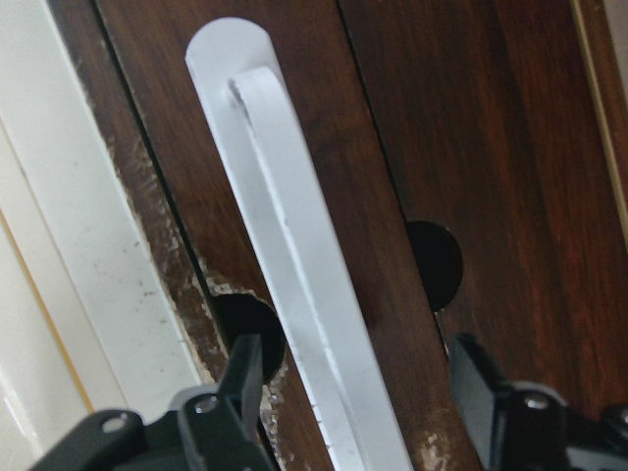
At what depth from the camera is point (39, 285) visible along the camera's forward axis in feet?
0.530

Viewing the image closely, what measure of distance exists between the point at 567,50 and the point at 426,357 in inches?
5.58

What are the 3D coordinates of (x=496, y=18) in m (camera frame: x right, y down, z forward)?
(0.070, -0.087, 0.184)

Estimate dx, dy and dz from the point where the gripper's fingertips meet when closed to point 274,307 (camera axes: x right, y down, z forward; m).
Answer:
(-0.030, -0.010, 0.016)

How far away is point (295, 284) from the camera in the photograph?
16.4cm

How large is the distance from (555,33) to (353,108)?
0.304 feet

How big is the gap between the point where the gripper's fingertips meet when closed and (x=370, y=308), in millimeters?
29

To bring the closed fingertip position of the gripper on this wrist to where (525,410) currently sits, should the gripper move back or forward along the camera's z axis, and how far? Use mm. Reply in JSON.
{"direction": "back", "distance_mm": 59}

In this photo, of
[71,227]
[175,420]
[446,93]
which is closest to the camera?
[175,420]

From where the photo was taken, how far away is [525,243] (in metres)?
0.197

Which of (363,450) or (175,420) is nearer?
(175,420)

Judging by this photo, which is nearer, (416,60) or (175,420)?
(175,420)

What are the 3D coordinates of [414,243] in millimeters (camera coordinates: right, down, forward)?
(38, 4, 187)

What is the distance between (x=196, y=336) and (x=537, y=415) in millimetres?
117

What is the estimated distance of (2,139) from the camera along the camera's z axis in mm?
154

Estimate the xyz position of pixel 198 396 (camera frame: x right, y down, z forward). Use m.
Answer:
(-0.029, 0.038, 0.107)

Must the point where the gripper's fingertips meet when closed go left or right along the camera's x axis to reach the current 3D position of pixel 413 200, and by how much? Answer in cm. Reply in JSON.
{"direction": "right", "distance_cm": 2.5}

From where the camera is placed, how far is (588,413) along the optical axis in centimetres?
21.1

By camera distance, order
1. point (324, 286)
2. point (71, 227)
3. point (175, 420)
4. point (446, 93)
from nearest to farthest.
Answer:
point (175, 420)
point (324, 286)
point (71, 227)
point (446, 93)

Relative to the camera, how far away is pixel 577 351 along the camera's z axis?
20.7 centimetres

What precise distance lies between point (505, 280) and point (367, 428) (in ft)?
0.299

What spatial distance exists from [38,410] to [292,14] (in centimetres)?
17.2

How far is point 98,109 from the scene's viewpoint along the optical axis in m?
0.158

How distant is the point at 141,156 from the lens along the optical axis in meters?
0.162

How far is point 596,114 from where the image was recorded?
19.7 centimetres

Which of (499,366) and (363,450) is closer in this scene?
(363,450)

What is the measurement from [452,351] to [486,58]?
0.385 ft
